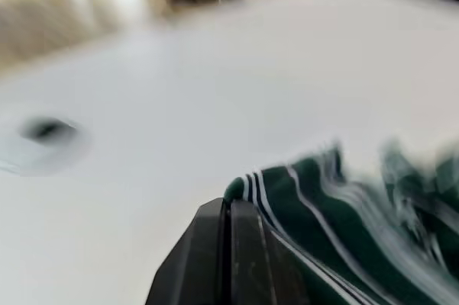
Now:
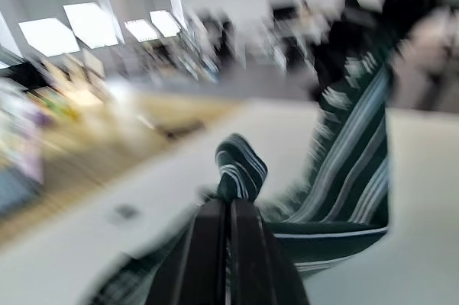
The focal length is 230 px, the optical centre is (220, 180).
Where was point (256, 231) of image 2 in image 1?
on the gripper
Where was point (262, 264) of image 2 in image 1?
on the gripper
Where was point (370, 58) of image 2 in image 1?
out of view
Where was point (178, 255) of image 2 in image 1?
on the gripper
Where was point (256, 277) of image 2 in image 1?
on the gripper
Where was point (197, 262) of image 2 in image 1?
on the gripper
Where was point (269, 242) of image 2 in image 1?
on the gripper
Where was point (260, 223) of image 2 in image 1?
on the gripper
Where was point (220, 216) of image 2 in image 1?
on the gripper
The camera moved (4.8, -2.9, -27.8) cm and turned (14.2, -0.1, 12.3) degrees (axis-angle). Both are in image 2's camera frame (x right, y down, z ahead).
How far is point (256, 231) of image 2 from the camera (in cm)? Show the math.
In image 1: it moves with the camera, so can't triangulate
Depth by eye ≈ 7.2 cm
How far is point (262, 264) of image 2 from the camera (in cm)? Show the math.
In image 1: it moves with the camera, so can't triangulate
Depth by eye ≈ 6.2 cm
